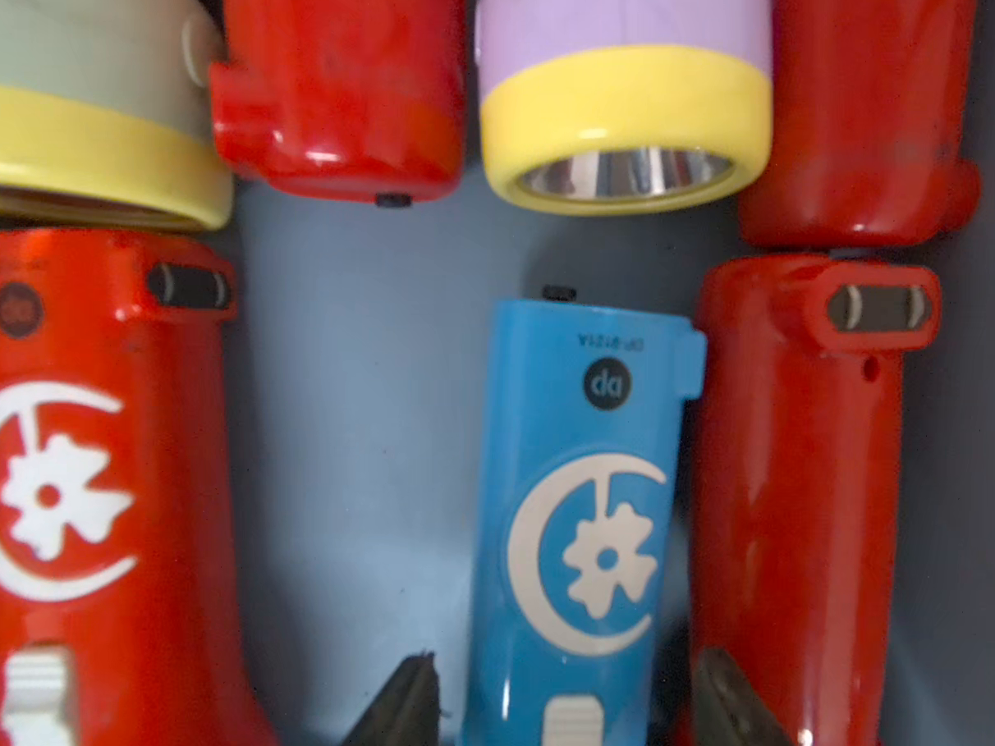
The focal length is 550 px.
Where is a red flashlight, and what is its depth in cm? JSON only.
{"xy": [338, 91], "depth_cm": 7.9}
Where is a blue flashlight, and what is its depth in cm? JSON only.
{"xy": [595, 375], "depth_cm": 8.9}
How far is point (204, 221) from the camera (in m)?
0.094
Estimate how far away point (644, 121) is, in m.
0.071
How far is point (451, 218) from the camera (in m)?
0.115
